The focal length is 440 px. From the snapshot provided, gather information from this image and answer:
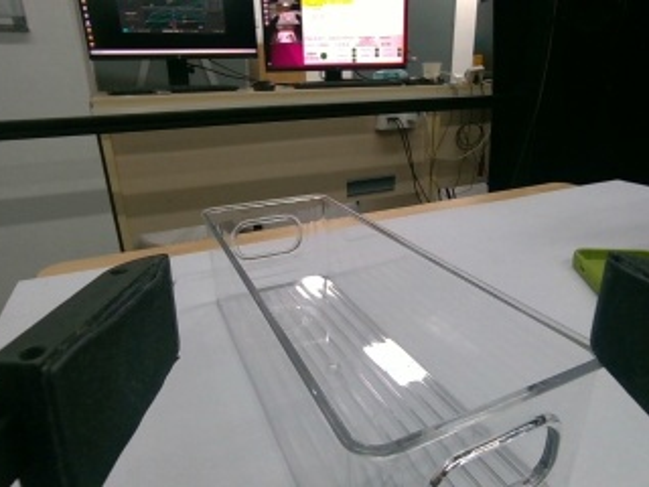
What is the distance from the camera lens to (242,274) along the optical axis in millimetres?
214

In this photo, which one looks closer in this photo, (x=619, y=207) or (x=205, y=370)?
(x=205, y=370)

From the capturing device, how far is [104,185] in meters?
1.31

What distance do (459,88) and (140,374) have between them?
186.8 cm

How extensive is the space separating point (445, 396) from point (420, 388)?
1.4 cm

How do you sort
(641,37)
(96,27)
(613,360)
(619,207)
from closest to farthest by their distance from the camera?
(613,360)
(619,207)
(641,37)
(96,27)

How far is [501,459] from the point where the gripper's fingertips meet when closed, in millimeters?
85

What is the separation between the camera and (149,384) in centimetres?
8.1

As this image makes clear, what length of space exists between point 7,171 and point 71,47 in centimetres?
38.0

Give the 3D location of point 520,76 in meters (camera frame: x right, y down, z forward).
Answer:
(0.674, -0.576, 1.484)

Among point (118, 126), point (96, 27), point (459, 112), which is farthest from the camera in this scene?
point (459, 112)

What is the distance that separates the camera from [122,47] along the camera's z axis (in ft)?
5.17

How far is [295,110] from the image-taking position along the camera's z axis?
1177mm

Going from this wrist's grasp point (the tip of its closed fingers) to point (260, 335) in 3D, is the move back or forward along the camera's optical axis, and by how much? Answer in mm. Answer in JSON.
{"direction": "forward", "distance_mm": 90}

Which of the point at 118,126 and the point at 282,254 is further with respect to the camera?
the point at 118,126

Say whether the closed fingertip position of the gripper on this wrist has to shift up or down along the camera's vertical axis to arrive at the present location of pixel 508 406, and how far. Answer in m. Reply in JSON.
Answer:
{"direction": "down", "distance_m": 0.043}

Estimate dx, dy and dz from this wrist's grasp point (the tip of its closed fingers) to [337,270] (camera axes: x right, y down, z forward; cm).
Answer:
(-0.3, 1.5, 23.7)

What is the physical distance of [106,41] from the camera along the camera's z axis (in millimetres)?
1550

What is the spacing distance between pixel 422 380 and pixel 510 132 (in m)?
1.50

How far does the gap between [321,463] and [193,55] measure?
5.899ft

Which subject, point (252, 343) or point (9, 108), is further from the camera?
point (9, 108)

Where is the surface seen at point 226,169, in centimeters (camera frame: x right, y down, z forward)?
(-33.0, -25.0, 148.7)

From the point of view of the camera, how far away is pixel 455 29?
362.2 cm

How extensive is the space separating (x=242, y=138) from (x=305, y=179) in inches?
10.79

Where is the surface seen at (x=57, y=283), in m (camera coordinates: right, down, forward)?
(-0.234, 0.035, 0.389)

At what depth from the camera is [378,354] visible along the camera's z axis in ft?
0.90

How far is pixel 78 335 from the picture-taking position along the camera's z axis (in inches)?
2.45
